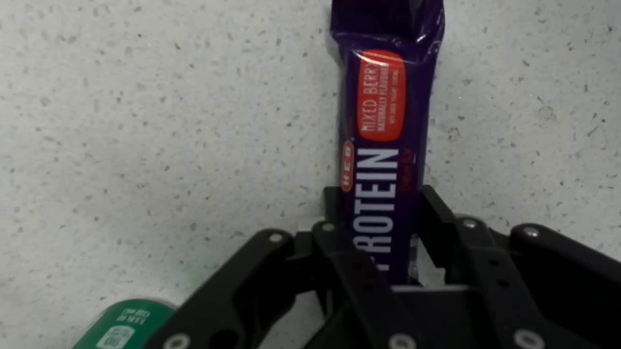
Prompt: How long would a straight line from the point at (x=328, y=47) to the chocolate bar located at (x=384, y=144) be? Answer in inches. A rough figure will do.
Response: 2

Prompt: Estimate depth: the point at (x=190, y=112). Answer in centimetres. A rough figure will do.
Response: 16

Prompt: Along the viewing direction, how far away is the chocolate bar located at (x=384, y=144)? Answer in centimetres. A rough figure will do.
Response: 14

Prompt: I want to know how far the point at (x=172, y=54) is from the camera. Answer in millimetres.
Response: 155

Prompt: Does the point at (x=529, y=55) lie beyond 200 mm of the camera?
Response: no

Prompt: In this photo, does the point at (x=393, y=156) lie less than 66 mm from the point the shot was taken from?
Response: no

